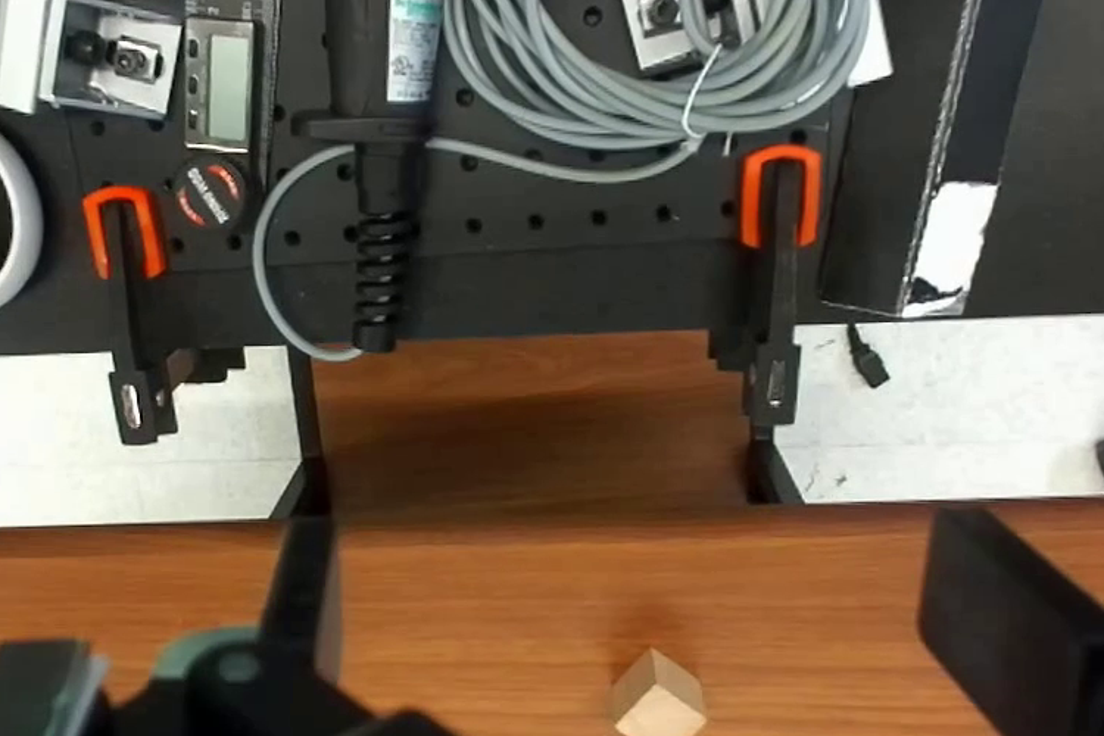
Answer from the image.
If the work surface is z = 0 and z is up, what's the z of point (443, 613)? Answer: 0 millimetres
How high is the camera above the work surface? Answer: 449 millimetres
